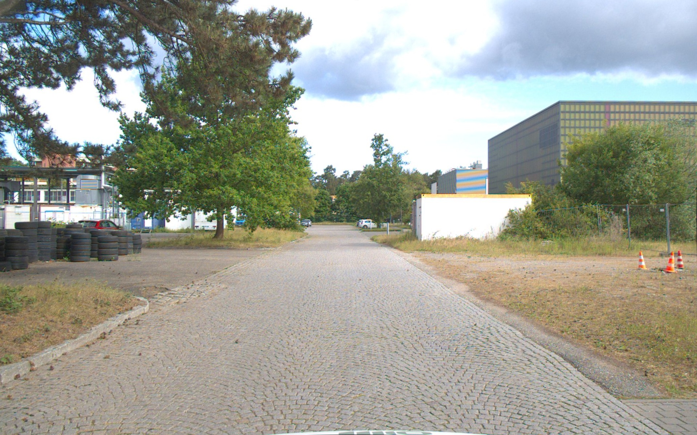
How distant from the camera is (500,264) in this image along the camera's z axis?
63.6 feet

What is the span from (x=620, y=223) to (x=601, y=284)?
67.7ft

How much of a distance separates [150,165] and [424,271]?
1716 cm

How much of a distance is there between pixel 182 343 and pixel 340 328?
7.13 feet

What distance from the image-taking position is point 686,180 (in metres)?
30.2

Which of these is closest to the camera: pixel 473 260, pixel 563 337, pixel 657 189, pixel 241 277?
pixel 563 337

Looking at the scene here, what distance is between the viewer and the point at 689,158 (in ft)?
106

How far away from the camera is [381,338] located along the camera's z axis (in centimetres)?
754

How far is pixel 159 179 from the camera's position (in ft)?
99.4

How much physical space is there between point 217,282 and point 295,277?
2.26 m

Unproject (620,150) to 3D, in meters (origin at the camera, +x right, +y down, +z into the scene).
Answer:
(14.64, -3.35, 32.17)

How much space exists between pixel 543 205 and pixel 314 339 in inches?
1117

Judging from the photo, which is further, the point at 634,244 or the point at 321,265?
the point at 634,244

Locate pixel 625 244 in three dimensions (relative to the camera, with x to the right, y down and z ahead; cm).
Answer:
(1219, 130, 2632)

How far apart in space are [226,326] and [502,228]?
84.7 feet

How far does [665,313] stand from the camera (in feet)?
31.4

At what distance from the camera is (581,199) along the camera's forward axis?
110 ft

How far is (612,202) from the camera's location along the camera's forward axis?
31.8m

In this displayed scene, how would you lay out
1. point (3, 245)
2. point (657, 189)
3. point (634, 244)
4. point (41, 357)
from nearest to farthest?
1. point (41, 357)
2. point (3, 245)
3. point (634, 244)
4. point (657, 189)

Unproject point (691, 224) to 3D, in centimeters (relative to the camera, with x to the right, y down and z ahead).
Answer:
(1690, 51, 2936)

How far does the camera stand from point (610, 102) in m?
46.7

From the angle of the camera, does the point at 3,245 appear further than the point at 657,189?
No

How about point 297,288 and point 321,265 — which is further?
point 321,265
